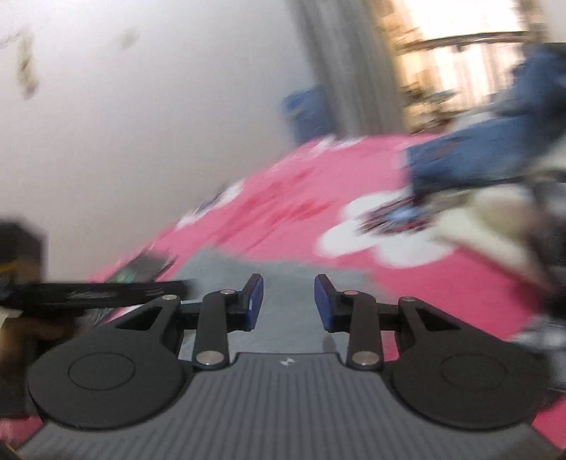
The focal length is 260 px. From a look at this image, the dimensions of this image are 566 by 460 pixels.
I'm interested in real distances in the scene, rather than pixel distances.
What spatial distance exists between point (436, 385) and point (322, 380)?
0.088 feet

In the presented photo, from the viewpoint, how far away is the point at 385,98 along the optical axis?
158.1 cm

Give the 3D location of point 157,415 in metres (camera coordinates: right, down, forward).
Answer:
(-0.026, 0.036, 0.039)

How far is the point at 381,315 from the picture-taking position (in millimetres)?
89

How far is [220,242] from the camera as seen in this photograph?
505 millimetres

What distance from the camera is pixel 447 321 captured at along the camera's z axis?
0.240ft

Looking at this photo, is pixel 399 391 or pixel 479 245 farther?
pixel 479 245

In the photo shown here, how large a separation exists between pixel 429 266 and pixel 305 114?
1794 mm

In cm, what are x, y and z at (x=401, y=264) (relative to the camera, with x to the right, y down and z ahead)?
(12.7, 3.1, 27.8)

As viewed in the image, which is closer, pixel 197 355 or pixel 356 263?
pixel 197 355

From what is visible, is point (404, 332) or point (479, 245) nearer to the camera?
point (404, 332)

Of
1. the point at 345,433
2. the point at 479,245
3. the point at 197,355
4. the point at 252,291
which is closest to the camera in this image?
the point at 345,433

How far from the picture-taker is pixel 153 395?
0.141 ft

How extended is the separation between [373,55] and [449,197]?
1.722 meters

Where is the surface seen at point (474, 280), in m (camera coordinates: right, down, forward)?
(0.185, 0.044, 0.213)

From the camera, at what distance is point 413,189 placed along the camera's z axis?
0.387m

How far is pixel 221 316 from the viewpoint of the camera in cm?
8.1

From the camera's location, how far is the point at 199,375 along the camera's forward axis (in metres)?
0.053

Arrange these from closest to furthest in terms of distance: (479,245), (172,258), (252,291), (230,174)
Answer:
(252,291) < (479,245) < (172,258) < (230,174)

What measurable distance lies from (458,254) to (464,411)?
266 millimetres

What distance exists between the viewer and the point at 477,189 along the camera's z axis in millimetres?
271

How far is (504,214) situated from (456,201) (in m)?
0.106

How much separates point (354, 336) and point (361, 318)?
0.037ft
